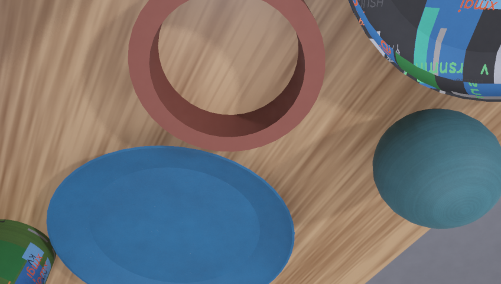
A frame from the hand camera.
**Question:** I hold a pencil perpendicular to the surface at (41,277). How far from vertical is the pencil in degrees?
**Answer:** about 87 deg

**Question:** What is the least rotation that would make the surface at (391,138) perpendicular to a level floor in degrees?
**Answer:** about 6 deg

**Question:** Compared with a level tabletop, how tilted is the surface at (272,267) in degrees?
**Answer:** about 25 deg

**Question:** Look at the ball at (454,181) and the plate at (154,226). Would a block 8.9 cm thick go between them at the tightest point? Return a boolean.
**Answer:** false

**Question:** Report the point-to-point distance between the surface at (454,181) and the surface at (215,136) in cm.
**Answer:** about 12.1 cm

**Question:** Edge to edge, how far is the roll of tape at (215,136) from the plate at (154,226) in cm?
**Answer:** about 0.9 cm

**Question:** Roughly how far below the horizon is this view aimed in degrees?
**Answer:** about 55 deg

